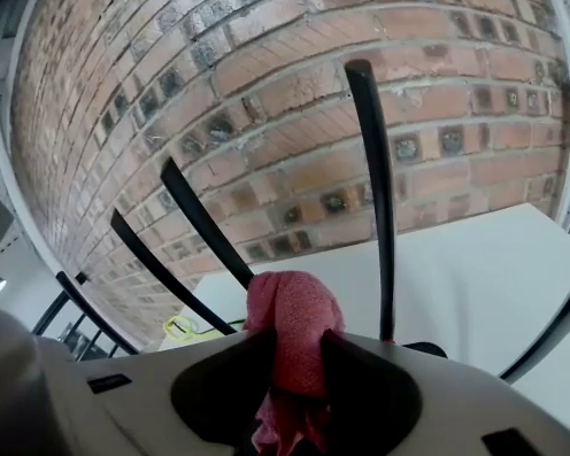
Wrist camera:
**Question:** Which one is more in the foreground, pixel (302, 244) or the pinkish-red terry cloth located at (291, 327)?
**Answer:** The pinkish-red terry cloth located at (291, 327).

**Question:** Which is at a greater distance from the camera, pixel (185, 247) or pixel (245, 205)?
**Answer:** Pixel (185, 247).

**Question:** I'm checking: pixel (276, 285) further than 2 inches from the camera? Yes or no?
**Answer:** Yes.

